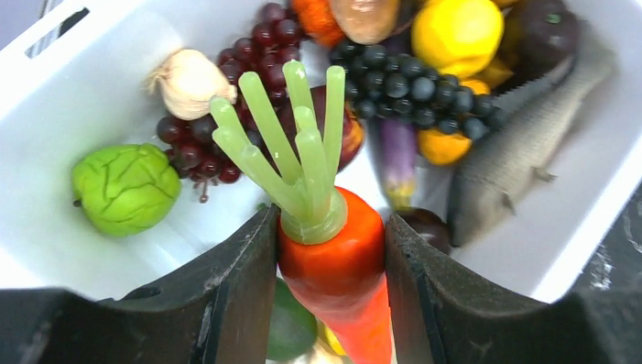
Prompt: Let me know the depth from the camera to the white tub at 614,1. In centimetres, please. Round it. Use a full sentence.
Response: The white tub at 614,1 is at a depth of 28 centimetres.

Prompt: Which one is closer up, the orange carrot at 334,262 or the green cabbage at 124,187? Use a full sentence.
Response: Comparing the orange carrot at 334,262 with the green cabbage at 124,187, the nearer to the camera is the orange carrot.

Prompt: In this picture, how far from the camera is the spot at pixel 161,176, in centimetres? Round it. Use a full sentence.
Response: The distance between the lens and the spot at pixel 161,176 is 29 centimetres.

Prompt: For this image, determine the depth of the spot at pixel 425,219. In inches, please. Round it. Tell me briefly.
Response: The spot at pixel 425,219 sits 13 inches from the camera.

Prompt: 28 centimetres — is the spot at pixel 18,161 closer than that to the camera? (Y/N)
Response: Y

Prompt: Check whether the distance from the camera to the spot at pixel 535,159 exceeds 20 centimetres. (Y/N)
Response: Y

